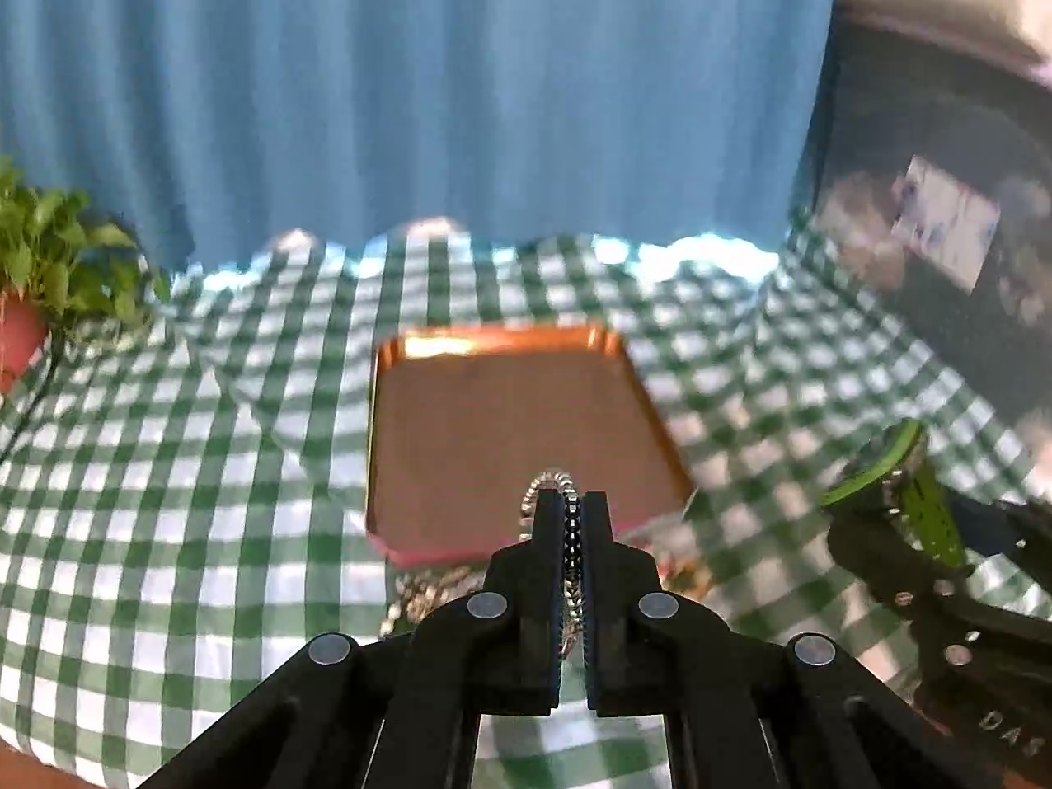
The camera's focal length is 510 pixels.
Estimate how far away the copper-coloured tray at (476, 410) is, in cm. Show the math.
True size: about 25.9 cm
Edges: (369, 452), (665, 429)
Apparent size = sqrt((665 - 369)^2 + (452 - 429)^2) = 297 px
Depth = focal length * true size / apparent size = 510 * 25.9 / 297 = 44.5 cm
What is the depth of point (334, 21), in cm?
42.7
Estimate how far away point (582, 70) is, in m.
0.520
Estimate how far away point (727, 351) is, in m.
0.541
